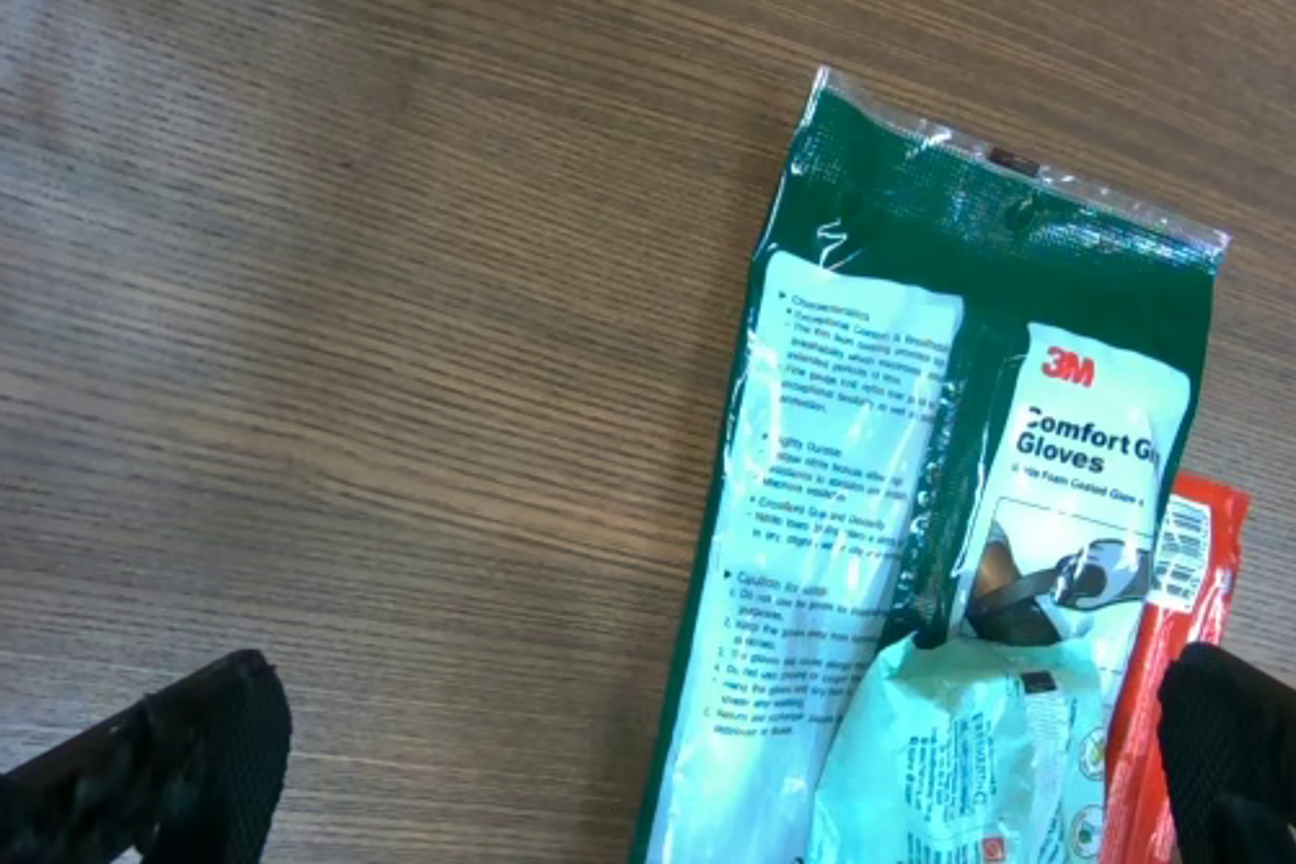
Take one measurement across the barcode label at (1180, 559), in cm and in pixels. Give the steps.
Real span ≈ 3.1 cm
Edges: (1171, 609), (1192, 503)
Span in pixels = √((1192 − 1171)² + (609 − 503)²) = 108 px
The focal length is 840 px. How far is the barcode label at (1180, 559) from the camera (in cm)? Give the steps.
Depth = focal length × real span ÷ span in pixels = 840 × 3.1 ÷ 108 = 24.1 cm
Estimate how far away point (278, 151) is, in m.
0.18
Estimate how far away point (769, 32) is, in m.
0.21
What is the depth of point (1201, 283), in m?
0.24
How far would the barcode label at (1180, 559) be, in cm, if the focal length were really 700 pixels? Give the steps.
Depth = focal length × real span ÷ span in pixels = 700 × 3.1 ÷ 108 = 20.1 cm
